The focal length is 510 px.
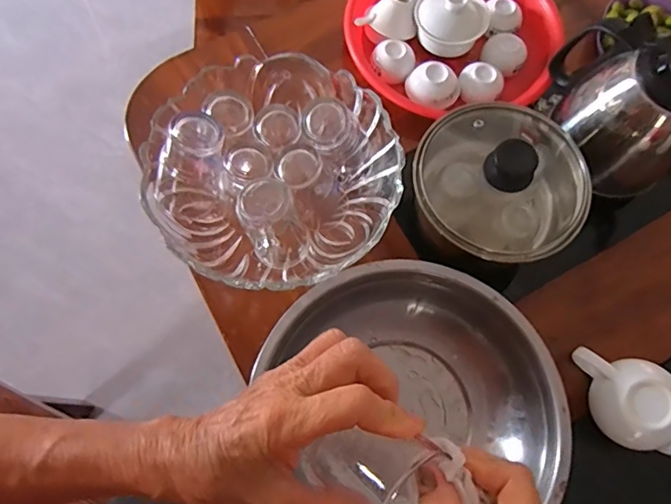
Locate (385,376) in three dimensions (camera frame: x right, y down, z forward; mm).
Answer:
(27, 66, 271)

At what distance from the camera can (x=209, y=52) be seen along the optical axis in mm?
618

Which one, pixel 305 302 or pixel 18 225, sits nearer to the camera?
pixel 305 302

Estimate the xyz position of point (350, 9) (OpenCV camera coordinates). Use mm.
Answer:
(18, -293, 611)

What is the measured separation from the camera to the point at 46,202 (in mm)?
1305

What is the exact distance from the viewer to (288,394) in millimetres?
252

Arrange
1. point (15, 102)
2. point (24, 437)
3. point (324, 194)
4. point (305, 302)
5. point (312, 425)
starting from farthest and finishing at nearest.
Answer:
point (15, 102)
point (324, 194)
point (305, 302)
point (24, 437)
point (312, 425)

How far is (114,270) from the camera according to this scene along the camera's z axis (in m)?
1.24

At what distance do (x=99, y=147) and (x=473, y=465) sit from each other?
50.84 inches

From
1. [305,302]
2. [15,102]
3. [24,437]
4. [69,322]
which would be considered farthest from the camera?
[15,102]

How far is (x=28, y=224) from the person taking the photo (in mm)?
1304

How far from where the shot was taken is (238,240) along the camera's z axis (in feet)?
1.64

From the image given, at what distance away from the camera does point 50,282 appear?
4.119 feet

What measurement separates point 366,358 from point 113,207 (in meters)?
1.17

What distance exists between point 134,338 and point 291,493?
104.3 centimetres

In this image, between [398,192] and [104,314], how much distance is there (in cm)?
99.3

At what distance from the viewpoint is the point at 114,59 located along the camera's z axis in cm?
139.6

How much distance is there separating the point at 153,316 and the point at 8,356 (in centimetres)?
34.4

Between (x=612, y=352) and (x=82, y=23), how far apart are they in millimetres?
1588

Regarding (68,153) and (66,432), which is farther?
(68,153)

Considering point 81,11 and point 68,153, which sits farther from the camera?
point 81,11

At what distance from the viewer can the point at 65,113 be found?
4.367ft

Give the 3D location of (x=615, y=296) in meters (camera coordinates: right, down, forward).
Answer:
(0.291, 0.046, 0.529)
